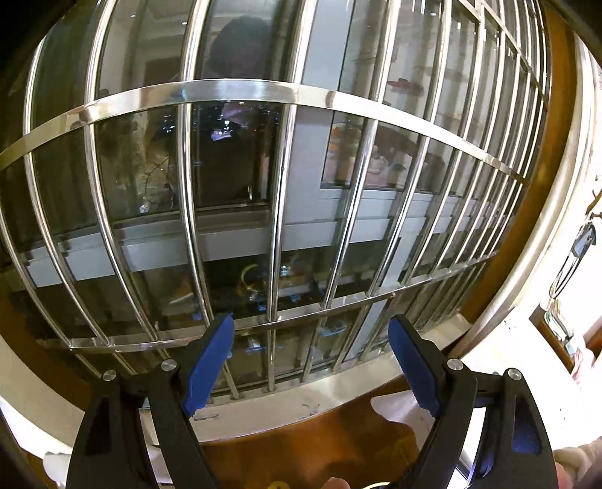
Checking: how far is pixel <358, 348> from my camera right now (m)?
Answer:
Roughly 0.737 m
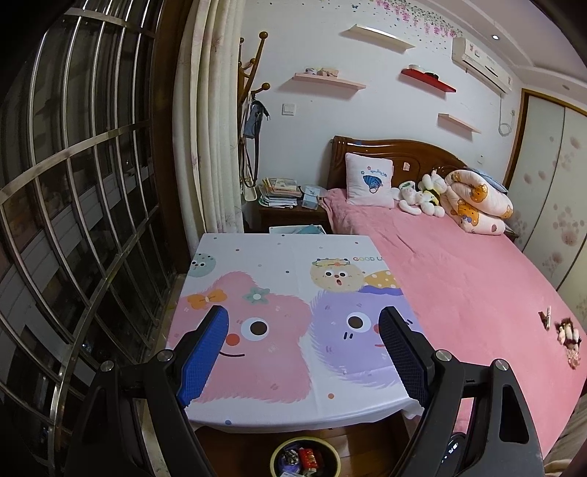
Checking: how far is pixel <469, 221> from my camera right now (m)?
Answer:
Roughly 1.351 m
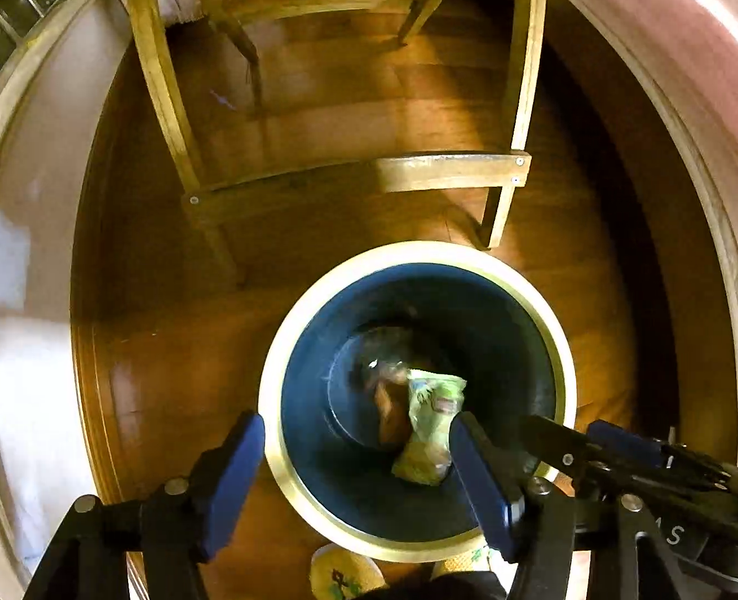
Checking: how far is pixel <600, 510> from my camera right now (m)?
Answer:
Roughly 0.062 m
